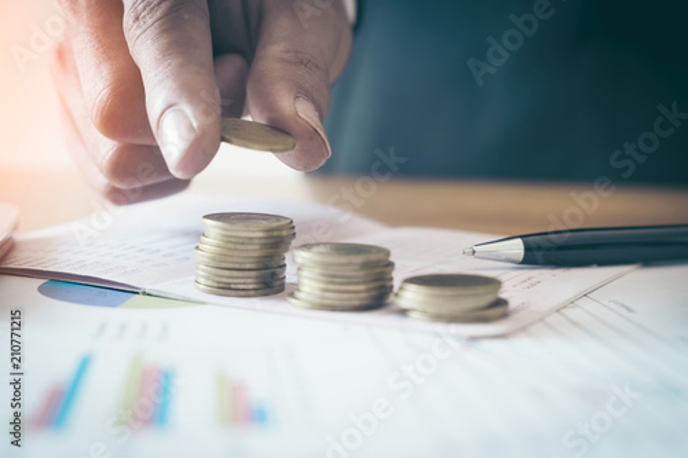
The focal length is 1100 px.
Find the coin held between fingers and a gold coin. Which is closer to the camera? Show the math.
Coin held between fingers: pixel (256, 136), depth: about 30.5 cm
Gold coin: pixel (465, 317), depth: about 27.2 cm
Depths: 27.2 < 30.5
Closer to the camera: gold coin
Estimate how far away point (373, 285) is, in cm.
28.5
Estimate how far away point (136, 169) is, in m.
0.397
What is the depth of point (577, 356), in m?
0.254
